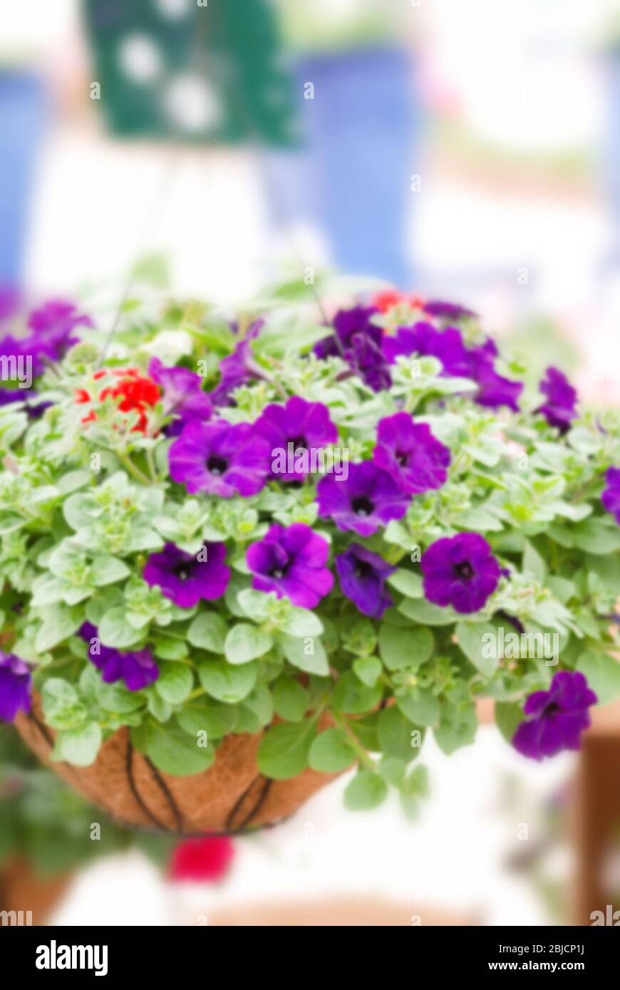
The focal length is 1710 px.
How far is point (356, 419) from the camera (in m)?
1.149
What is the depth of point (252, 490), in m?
1.076
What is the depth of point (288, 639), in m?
1.049
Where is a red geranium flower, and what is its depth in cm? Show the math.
Pixel: (127, 392)
Edges: (78, 389), (159, 397)
Size in the image = √((159 - 78)² + (397 - 389)²) = 81 px
Physical size ≈ 5.3 cm
Distance from the camera = focal length × physical size / size in the image = 1710 × 5.3 / 81 = 111.9 cm
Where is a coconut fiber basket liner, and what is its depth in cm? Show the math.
Pixel: (178, 796)
Edges: (24, 740), (300, 805)
Size in the image = √((300 - 24)² + (805 - 740)²) = 284 px
Physical size ≈ 19.6 cm
Distance from the camera = focal length × physical size / size in the image = 1710 × 19.6 / 284 = 118.0 cm
